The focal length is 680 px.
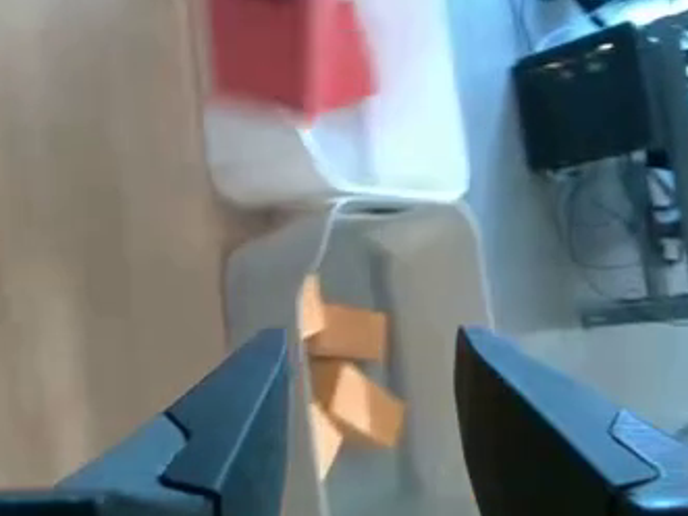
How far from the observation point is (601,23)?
9.381ft

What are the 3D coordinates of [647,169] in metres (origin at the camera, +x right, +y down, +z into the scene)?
(1.291, -0.378, 2.914)

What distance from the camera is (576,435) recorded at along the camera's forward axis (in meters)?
0.07

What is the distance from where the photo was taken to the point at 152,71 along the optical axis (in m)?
0.34

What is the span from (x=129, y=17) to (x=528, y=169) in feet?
7.90

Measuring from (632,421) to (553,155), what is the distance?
258.4 cm

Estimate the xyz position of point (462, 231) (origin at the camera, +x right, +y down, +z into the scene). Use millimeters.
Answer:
(70, -16, 405)

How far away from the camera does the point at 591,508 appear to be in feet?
0.22

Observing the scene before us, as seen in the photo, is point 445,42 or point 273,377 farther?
point 445,42

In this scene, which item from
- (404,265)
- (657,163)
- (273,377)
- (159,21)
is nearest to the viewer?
(273,377)

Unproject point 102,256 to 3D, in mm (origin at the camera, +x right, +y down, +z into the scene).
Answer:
(-111, -1, 307)

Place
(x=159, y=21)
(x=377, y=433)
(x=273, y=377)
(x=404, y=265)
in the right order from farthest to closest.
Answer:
1. (x=404, y=265)
2. (x=377, y=433)
3. (x=159, y=21)
4. (x=273, y=377)

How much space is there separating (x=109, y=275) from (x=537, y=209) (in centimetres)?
244.9

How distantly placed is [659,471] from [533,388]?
0.02 metres

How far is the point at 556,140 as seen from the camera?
8.225ft

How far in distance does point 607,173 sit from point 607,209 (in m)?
0.15

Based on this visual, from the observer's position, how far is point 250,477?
7.1cm

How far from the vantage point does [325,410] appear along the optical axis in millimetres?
364

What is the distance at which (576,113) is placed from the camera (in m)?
2.45

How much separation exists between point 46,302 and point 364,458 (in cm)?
22.2

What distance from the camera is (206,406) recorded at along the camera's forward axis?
0.08 m

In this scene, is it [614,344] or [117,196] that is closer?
[117,196]

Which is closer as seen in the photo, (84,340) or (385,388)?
(84,340)
